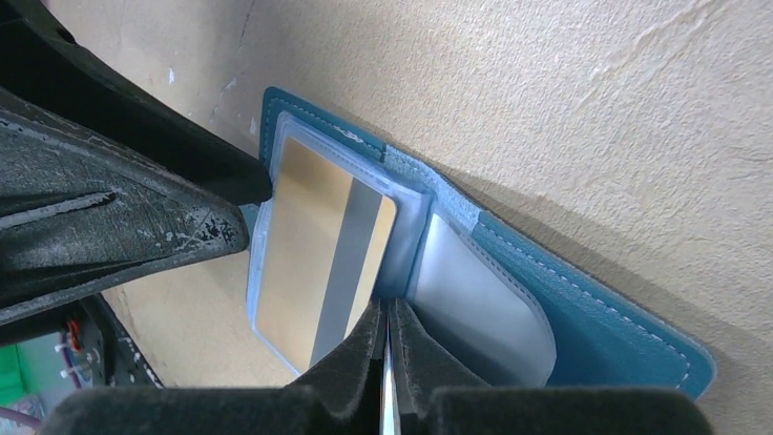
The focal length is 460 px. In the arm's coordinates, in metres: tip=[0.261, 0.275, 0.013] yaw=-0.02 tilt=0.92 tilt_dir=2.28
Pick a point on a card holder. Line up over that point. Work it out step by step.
Card holder: pixel (621, 347)
Where the gripper would land: (400, 301)
Offset right in the image ~ 0.070 m
Offset up in the image ~ 0.006 m, after correcting for the viewing angle (in raw pixels, the point is below the landing spot)
Image right, in the arm's axes = (cos(yaw), sin(yaw)) = (cos(-0.02), sin(-0.02)) = (1.000, -0.020)
Image up, in the arm's axes = (-sin(yaw), cos(yaw)) = (0.020, 1.000)
Move = offset right * image right + offset up * image up = 0.070 * (1.000, -0.020) + 0.006 * (0.020, 1.000) = (0.070, 0.005) m
Goal = tip + move = (0.261, 0.275) + (0.070, 0.005) = (0.331, 0.280) m
Distance to move = sqrt(0.070**2 + 0.005**2) = 0.070 m
Lined up before moving (within 0.02 m)? 0.070 >= 0.02, so no
